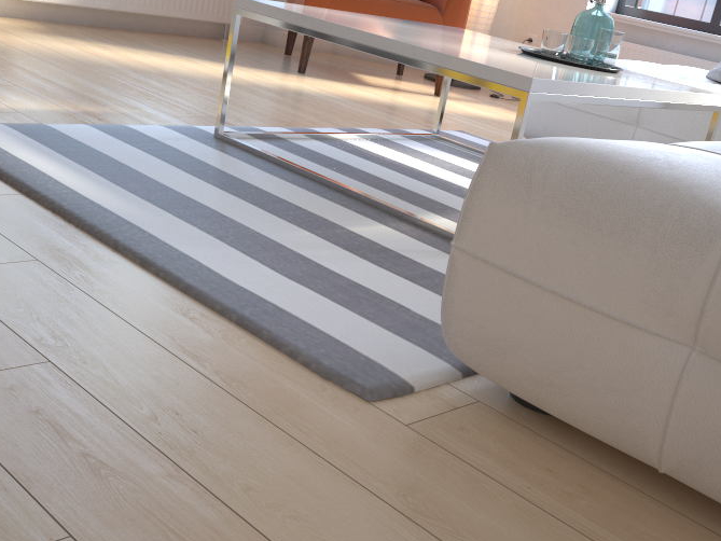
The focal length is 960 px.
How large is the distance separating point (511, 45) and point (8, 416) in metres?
2.38

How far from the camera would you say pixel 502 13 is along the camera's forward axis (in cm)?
608

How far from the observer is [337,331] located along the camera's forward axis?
1655mm

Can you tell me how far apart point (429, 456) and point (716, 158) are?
666 millimetres

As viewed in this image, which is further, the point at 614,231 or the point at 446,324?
the point at 446,324

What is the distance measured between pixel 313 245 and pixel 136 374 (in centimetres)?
78

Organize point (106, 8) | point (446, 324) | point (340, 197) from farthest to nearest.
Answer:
point (106, 8), point (340, 197), point (446, 324)

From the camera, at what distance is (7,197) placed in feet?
6.69

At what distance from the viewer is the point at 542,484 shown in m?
1.31

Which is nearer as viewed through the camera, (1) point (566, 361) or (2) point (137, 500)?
(2) point (137, 500)

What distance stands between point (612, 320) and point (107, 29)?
433 centimetres

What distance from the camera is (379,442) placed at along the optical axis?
4.37 feet

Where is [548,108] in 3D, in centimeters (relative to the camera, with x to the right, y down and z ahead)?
(75, -65, 381)

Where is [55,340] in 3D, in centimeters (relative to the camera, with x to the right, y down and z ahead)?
(-46, 10, 144)

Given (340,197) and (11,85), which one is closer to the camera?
(340,197)

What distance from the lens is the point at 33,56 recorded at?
3.80m

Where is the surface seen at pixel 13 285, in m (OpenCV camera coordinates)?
(-0.58, 0.02, 1.60)

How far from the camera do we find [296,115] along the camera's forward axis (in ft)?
12.1

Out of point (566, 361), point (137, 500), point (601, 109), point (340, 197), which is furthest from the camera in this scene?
point (601, 109)

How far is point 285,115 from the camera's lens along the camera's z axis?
12.0 feet

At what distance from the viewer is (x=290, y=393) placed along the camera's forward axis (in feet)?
4.67

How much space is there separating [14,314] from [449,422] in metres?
0.70

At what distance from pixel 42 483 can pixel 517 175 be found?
2.54 ft
